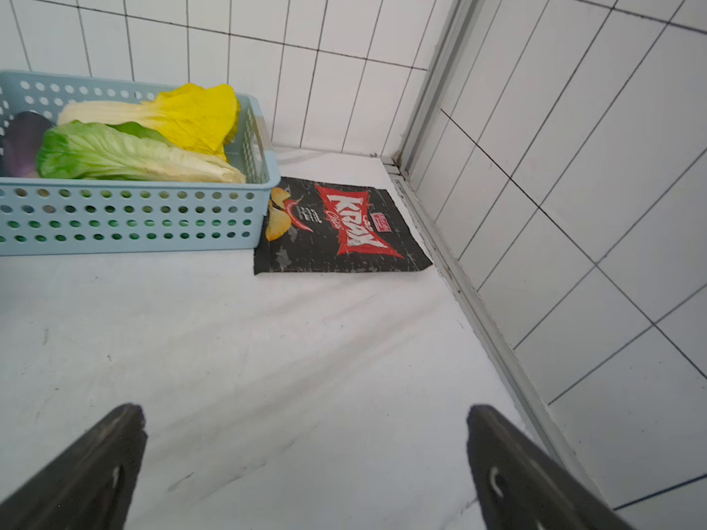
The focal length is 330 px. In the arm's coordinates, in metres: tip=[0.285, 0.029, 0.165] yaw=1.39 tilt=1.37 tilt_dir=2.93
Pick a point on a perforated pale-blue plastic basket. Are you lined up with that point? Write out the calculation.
Perforated pale-blue plastic basket: pixel (73, 223)
Spot straight below the gripper: below the picture
Gap right in the picture ~ -0.188 m
Gap up in the picture ~ 0.188 m
Picture right, in the arm's axes = (cos(yaw), sin(yaw)) = (cos(1.39), sin(1.39)) = (0.180, 0.984)
Picture up, in the arm's axes = (-sin(yaw), cos(yaw)) = (-0.984, 0.180)
Move = gap right * picture right + gap up * picture up = -0.188 * (0.180, 0.984) + 0.188 * (-0.984, 0.180) = (-0.219, -0.151) m
New position = tip + move = (0.285, 0.029) + (-0.219, -0.151) = (0.066, -0.122) m
Distance to move = sqrt((-0.219)**2 + (-0.151)**2) = 0.266 m
Lined up (within 0.02 m)? 0.266 >= 0.02, so no
